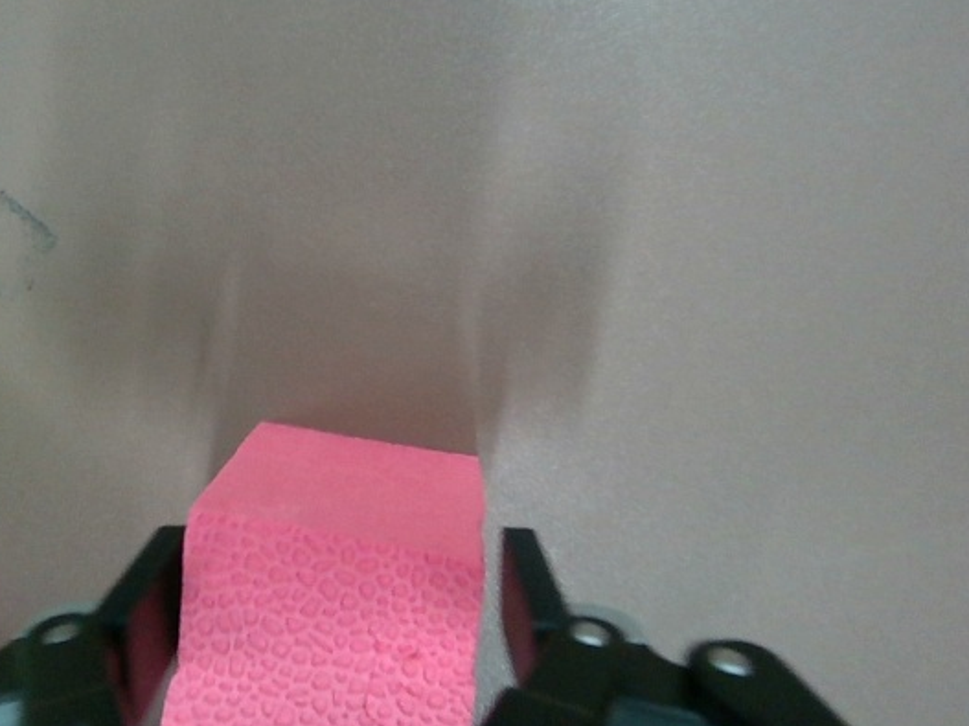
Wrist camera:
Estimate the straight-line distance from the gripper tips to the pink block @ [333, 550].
4.2 cm
